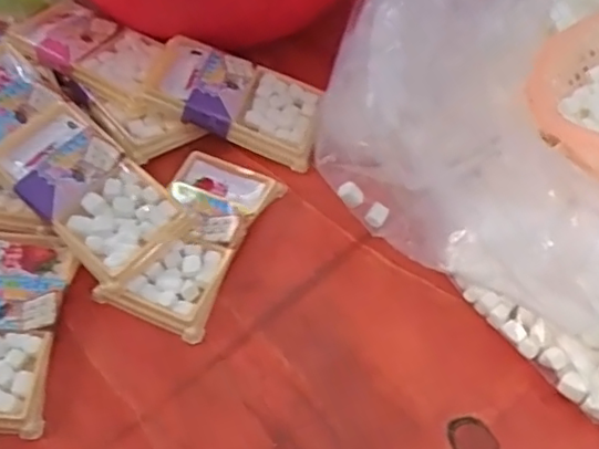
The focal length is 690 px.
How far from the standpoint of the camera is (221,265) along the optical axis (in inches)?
18.07

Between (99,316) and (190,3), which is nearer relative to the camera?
(99,316)

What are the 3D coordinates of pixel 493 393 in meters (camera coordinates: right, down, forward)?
(0.118, 0.103, 0.424)

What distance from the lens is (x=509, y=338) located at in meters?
0.435

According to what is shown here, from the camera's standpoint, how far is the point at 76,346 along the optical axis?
16.65 inches

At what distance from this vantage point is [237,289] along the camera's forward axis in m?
0.461

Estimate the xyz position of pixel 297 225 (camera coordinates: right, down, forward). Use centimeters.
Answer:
(-0.2, 0.0, 48.5)

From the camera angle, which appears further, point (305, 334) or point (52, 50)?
point (52, 50)

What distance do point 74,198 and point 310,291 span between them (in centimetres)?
16.6

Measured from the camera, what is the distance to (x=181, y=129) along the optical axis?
20.03 inches

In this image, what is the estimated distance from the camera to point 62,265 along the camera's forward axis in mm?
452

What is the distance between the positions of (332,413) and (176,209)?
0.547 ft

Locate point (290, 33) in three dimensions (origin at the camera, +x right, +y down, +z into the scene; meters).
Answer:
(-0.007, -0.157, 0.566)

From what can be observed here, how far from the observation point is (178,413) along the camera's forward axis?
40.8 centimetres

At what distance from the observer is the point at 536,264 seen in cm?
41.4

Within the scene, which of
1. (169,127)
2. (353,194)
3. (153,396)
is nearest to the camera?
(153,396)

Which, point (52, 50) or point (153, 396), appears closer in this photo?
point (153, 396)

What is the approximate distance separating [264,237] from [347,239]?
0.191ft

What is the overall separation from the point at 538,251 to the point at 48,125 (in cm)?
32.9

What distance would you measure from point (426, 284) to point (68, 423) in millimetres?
243

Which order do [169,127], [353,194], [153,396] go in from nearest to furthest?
[153,396] → [353,194] → [169,127]

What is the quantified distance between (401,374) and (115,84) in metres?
0.292

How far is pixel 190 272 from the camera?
448 millimetres
